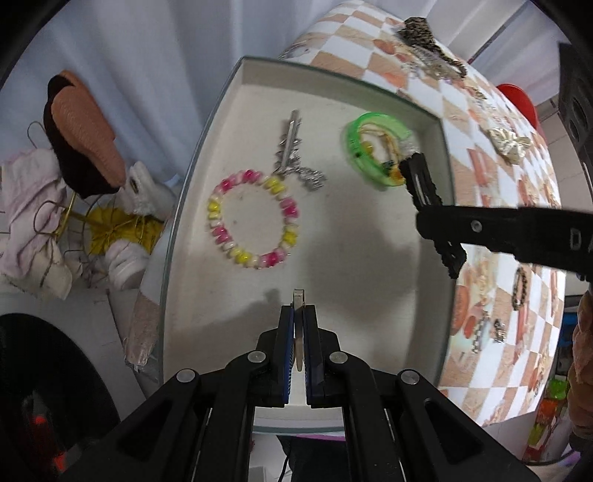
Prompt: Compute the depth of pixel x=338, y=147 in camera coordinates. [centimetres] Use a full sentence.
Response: The camera sees pixel x=338, y=147 at a depth of 18.5cm.

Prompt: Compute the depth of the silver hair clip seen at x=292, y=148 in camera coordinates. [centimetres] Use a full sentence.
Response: In camera coordinates, the silver hair clip seen at x=292, y=148 has a depth of 17.3cm.

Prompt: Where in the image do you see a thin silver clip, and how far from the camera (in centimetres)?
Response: x=298, y=296, 12.8cm

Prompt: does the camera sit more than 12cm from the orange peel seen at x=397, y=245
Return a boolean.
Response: No orange peel in view, so I can't say.

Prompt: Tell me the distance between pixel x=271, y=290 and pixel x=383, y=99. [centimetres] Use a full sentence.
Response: The Euclidean distance from pixel x=271, y=290 to pixel x=383, y=99 measures 20.8cm.

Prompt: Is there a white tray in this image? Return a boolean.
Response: True

